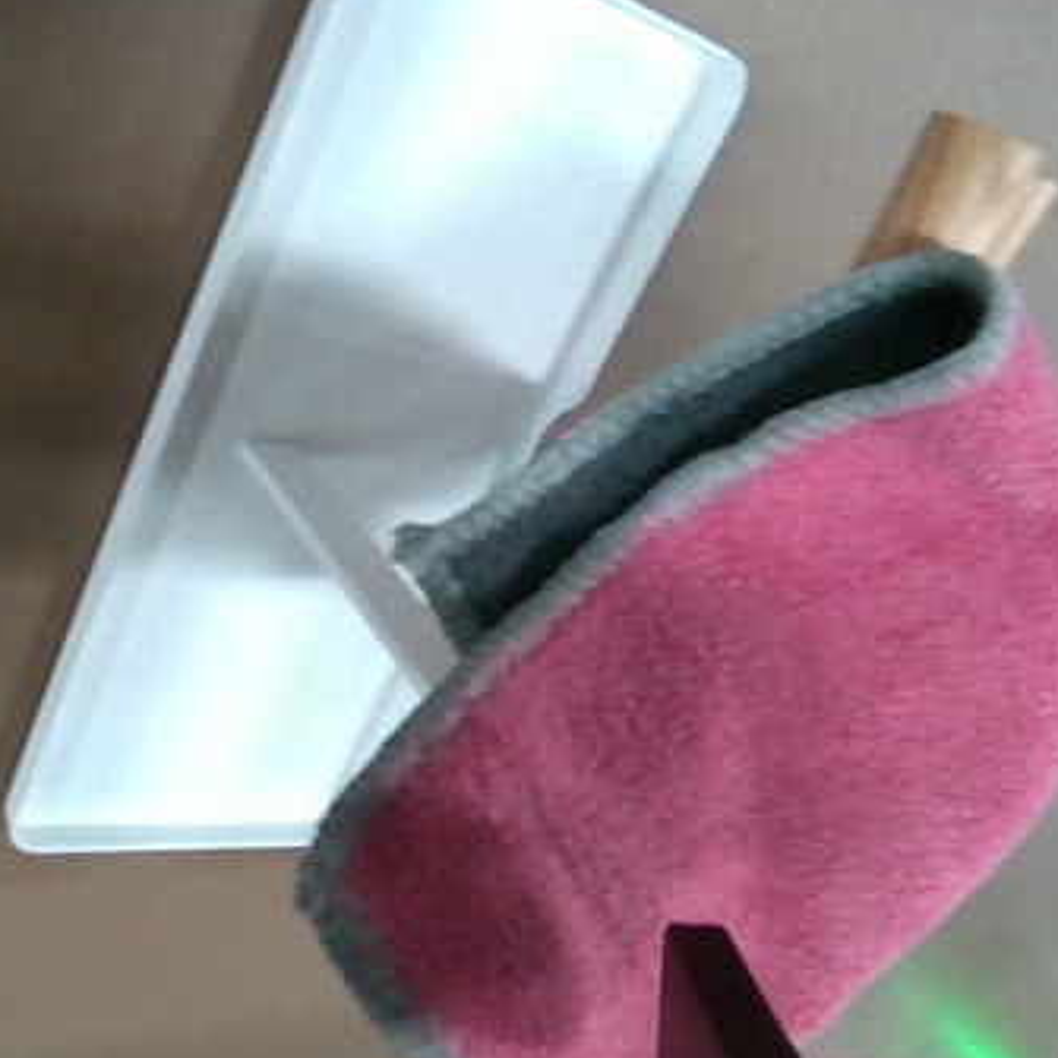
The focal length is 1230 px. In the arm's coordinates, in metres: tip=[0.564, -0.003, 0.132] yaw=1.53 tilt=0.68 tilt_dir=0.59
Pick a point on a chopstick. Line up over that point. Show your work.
Chopstick: pixel (955, 181)
Spot straight below the gripper: (49, 483)
Error right in the image ≈ 0.101 m
Error up in the image ≈ 0.090 m
Image right, in the arm's axes = (cos(yaw), sin(yaw)) = (cos(1.53), sin(1.53)) = (0.041, 0.999)
Image up, in the arm's axes = (-sin(yaw), cos(yaw)) = (-0.999, 0.041)
Move = error right * image right + error up * image up = 0.101 * (0.041, 0.999) + 0.090 * (-0.999, 0.041) = (-0.086, 0.105) m
Goal = tip + move = (0.564, -0.003) + (-0.086, 0.105) = (0.478, 0.102) m
Distance to move = sqrt((-0.086)^2 + 0.105^2) = 0.136 m
Lined up before the move (within 0.02 m)? 0.136 >= 0.02, so no
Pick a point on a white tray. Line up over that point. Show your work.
White tray: pixel (402, 295)
Spot straight below the gripper: (49, 483)
Error right in the image ≈ 0.085 m
Error up in the image ≈ 0.028 m
Image right, in the arm's axes = (cos(yaw), sin(yaw)) = (cos(1.53), sin(1.53)) = (0.041, 0.999)
Image up, in the arm's axes = (-sin(yaw), cos(yaw)) = (-0.999, 0.041)
Move = error right * image right + error up * image up = 0.085 * (0.041, 0.999) + 0.028 * (-0.999, 0.041) = (-0.024, 0.086) m
Goal = tip + move = (0.564, -0.003) + (-0.024, 0.086) = (0.540, 0.083) m
Distance to move = sqrt((-0.024)^2 + 0.086^2) = 0.089 m
Lined up before the move (within 0.02 m)? 0.089 >= 0.02, so no
